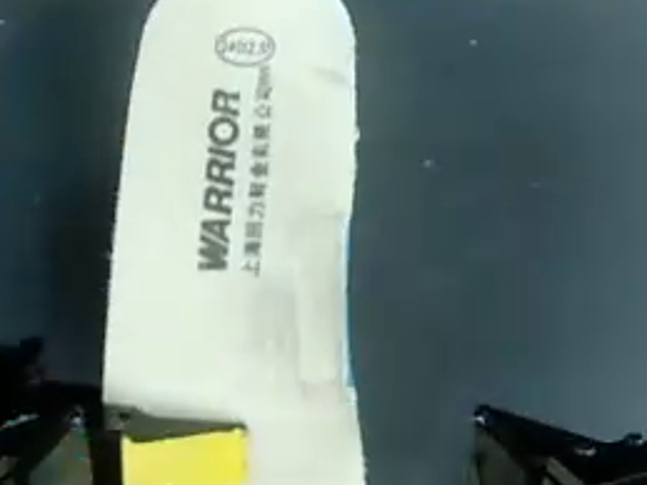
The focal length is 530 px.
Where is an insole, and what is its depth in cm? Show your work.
Pixel: (228, 268)
Edge pixels: (109, 314), (346, 309)
Size in the image = √((346 - 109)² + (314 - 309)²) = 237 px
Real size ≈ 6.9 cm
Depth = focal length · real size / size in the image = 530 · 6.9 / 237 = 15.4 cm
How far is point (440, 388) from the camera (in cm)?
33.1
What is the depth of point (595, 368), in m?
0.32
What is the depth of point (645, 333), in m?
0.31
